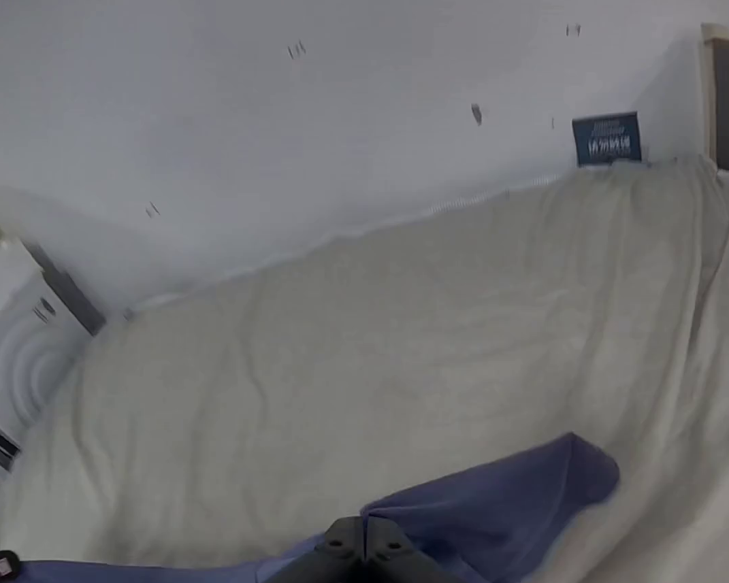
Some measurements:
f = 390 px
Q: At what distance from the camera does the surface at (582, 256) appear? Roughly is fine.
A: 553 mm
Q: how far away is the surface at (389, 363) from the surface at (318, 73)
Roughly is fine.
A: 713 mm
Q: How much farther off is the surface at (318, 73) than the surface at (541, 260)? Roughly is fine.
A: 256 mm
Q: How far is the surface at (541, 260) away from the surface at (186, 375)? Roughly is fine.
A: 703 mm
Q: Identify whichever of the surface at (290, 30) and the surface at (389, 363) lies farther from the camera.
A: the surface at (290, 30)
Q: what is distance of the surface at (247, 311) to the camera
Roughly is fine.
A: 832 mm
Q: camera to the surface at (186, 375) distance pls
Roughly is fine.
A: 727 mm
